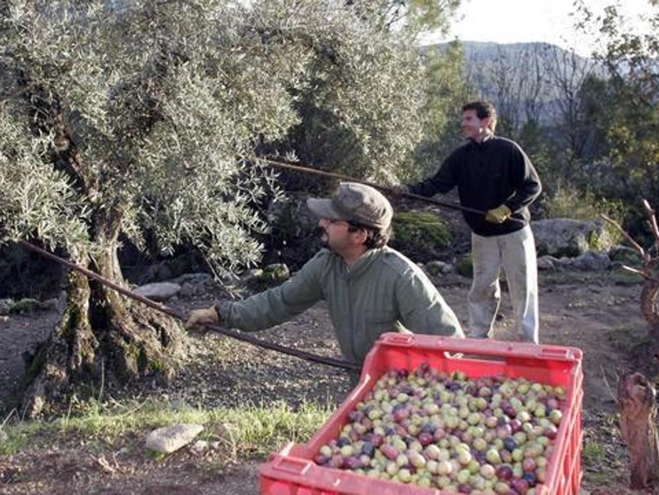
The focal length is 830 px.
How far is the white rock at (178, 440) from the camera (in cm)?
421.9
